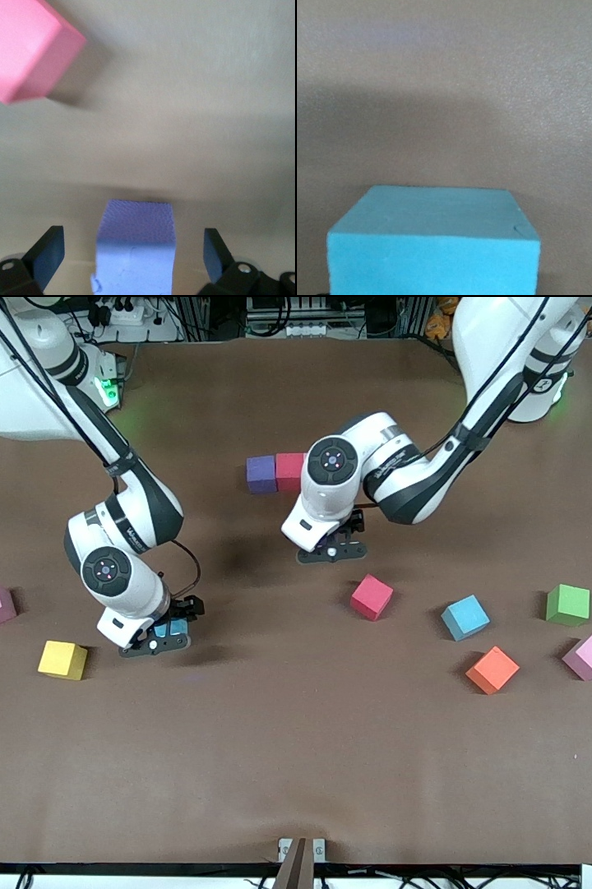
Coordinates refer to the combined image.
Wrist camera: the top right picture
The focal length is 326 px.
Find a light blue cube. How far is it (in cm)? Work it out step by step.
Pixel: (433, 272)
Edges: (330, 282), (537, 282)
Size in the image = 537 - 330 = 207 px
Real size ≈ 6.0 cm
Depth = focal length · real size / size in the image = 326 · 6.0 / 207 = 9.4 cm
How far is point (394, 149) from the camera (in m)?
0.144
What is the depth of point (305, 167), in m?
0.147
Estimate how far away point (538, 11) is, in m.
0.131
